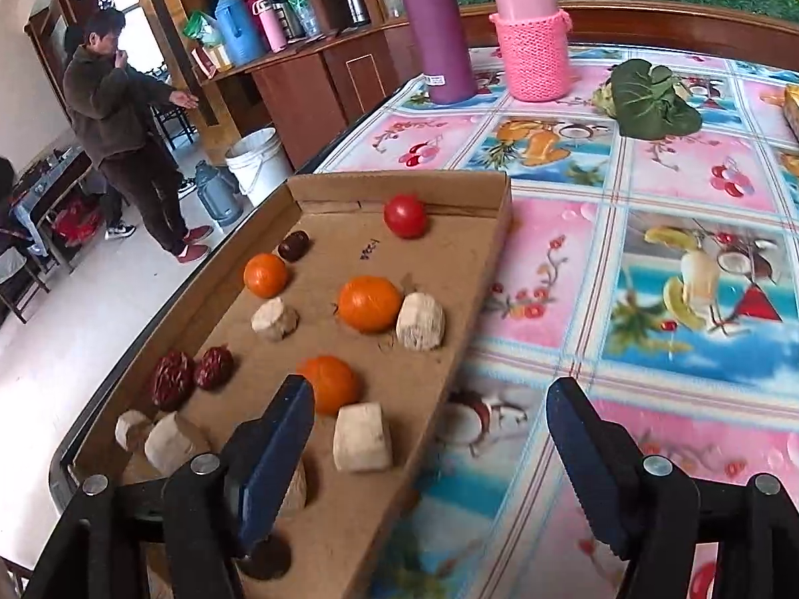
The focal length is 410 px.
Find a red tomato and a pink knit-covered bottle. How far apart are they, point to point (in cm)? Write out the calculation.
Red tomato: pixel (406, 217), depth: about 28.1 cm
Pink knit-covered bottle: pixel (528, 29), depth: about 36.2 cm
Difference across the image: about 24.5 cm
Depth difference = 36.2 - 28.1 = 8.1 cm
Straight-line distance = sqrt(difference across the image^2 + depth difference^2) = sqrt(24.5^2 + 8.1^2) = 25.8 cm
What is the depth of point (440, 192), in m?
0.294
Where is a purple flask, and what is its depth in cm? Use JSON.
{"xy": [431, 17], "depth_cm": 40.7}
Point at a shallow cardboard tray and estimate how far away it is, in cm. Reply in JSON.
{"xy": [474, 214], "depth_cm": 29.4}
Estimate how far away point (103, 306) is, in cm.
184.2
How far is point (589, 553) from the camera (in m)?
0.129
